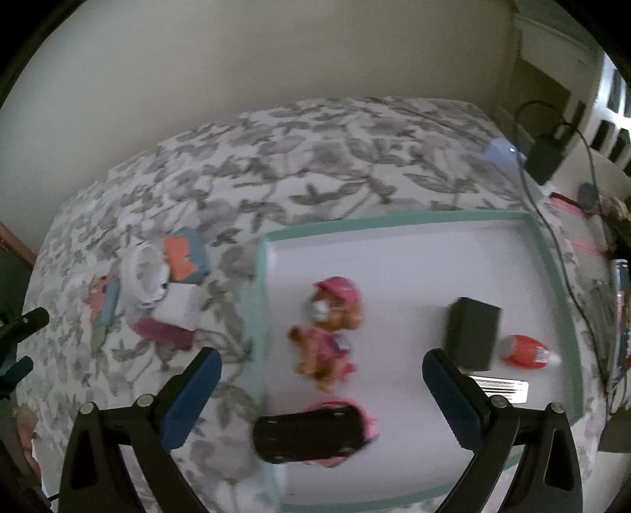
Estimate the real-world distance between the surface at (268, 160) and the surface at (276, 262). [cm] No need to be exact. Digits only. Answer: 16
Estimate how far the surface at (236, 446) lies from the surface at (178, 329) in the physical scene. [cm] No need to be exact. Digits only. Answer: 12
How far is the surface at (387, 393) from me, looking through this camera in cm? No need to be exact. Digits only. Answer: 17
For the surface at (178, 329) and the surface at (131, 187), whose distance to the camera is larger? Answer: surface at (131, 187)
